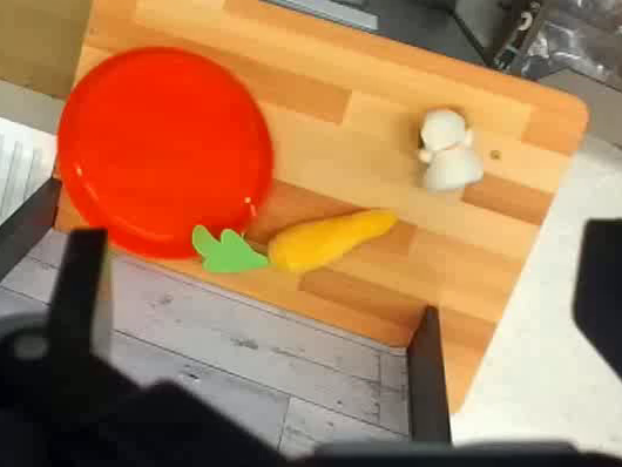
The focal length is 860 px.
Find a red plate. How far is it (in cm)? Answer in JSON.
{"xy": [162, 137], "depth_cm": 72.0}
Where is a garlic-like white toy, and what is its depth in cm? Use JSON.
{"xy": [454, 167], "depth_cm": 65.8}
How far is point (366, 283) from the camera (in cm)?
72.3
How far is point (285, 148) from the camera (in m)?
0.706
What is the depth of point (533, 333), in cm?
122.9
